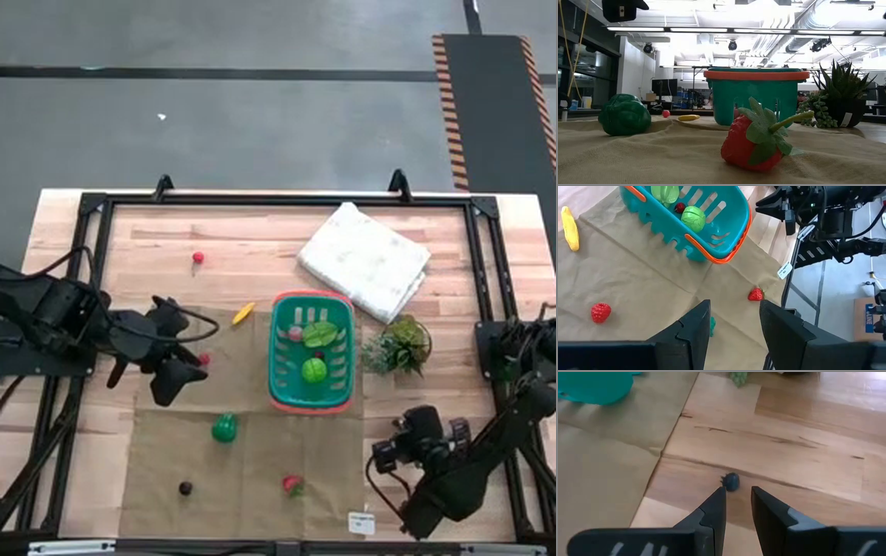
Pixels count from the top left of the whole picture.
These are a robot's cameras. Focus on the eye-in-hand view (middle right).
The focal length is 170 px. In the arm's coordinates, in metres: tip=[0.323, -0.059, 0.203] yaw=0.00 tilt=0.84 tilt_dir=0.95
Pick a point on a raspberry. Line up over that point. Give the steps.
Raspberry: pixel (601, 313)
Spot straight below the gripper: (661, 322)
Offset right in the image: about -0.086 m
Offset up in the image: about 0.009 m
Image right, in the arm's axes = (cos(yaw), sin(yaw)) = (cos(0.00), sin(0.00)) = (1.000, 0.000)
Image up, in the arm's axes = (-sin(yaw), cos(yaw)) = (0.000, 1.000)
Move = offset right * image right + offset up * image up = -0.086 * (1.000, 0.000) + 0.009 * (0.000, 1.000) = (-0.086, 0.009) m
Goal = tip + move = (0.323, -0.059) + (-0.086, 0.009) = (0.237, -0.050) m
Length of the move = sqrt((-0.086)^2 + 0.009^2) = 0.086 m
Lined up before the move (within 0.02 m)? 0.086 >= 0.02, so no
